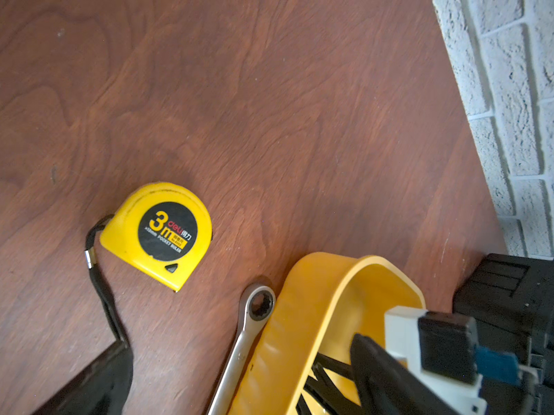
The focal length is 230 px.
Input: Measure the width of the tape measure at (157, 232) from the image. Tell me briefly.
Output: Approximately 5.6 cm.
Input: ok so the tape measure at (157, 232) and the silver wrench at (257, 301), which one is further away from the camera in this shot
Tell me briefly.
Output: The farther one is the silver wrench.
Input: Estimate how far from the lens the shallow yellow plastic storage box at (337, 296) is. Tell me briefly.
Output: Roughly 16.8 cm from the viewpoint.
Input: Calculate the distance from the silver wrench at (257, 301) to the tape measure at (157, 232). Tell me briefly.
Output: Somewhere around 11.6 cm.
